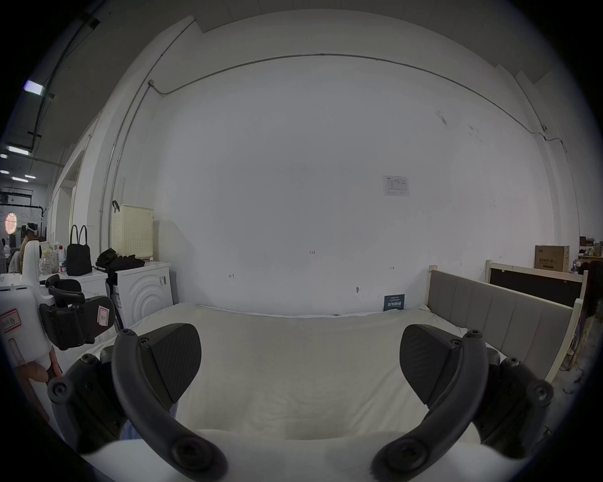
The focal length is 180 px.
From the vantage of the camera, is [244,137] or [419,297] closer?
[419,297]

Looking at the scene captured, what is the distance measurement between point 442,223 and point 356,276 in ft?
2.96

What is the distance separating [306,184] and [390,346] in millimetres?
1191

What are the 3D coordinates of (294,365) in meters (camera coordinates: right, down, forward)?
(-0.032, 0.533, 0.645)

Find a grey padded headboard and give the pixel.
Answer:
(495, 317)

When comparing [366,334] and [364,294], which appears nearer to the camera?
[366,334]

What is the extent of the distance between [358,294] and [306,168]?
104.0cm

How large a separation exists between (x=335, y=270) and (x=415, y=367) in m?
1.24

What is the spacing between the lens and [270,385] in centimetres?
51.4

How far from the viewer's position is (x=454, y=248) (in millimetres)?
1191

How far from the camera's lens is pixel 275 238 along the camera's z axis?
51.91 inches

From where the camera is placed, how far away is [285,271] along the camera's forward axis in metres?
1.31

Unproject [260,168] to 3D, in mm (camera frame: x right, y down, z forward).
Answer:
(-332, -588, 1332)

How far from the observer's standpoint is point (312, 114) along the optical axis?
1.30m

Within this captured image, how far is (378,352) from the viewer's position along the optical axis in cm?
69.1

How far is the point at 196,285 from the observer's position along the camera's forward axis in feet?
4.53

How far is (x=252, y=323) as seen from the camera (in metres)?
1.05

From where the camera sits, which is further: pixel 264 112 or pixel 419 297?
pixel 264 112
